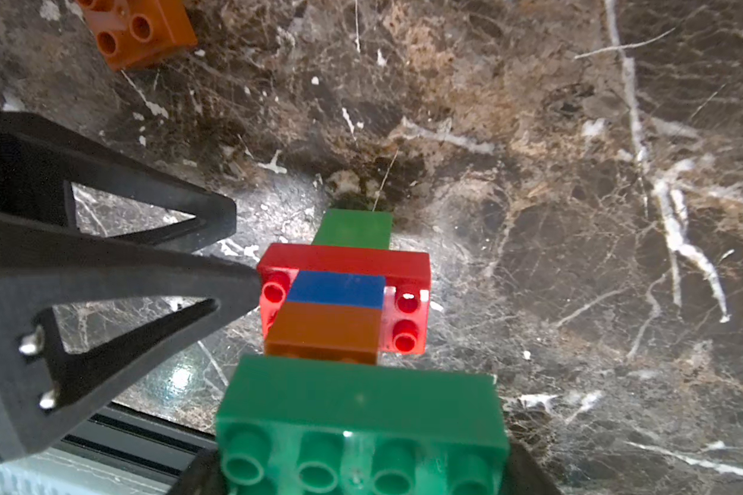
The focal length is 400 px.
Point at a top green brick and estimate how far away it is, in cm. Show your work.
Location: (361, 417)
Edges: (216, 440), (504, 467)
Span in the image = √((504 − 216)² + (467 − 440)²) = 289 px
Real span ≈ 6.3 cm
Depth = focal length × real span / span in the image = 400 × 6.3 / 289 = 8.7 cm
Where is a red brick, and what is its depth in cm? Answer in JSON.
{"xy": [343, 258], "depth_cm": 14.9}
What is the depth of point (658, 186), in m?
0.176
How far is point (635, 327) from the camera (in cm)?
20.4
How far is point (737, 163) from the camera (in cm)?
16.8
